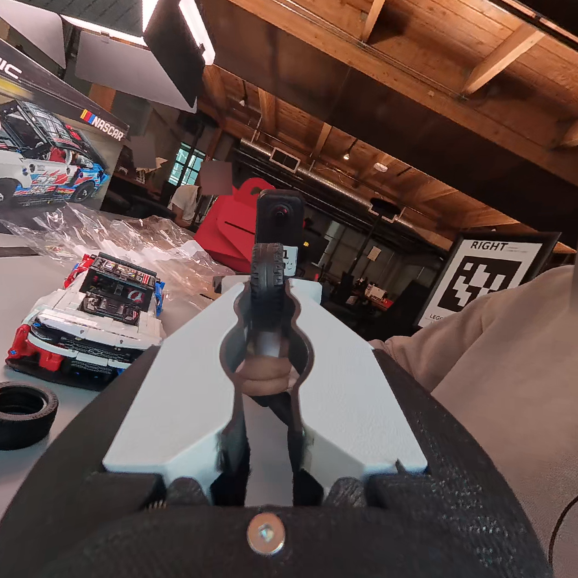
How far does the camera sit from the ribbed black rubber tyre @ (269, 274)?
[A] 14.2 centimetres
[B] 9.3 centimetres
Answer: [A]
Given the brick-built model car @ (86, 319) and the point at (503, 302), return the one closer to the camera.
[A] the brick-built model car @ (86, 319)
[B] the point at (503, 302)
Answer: [A]
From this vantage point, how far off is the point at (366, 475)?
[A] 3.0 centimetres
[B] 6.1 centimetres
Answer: [B]
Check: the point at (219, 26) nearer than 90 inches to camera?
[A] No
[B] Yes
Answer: [A]
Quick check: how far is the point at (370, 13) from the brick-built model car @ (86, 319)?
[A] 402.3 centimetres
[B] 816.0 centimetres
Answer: [A]
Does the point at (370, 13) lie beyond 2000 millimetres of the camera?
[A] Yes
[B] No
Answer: [A]
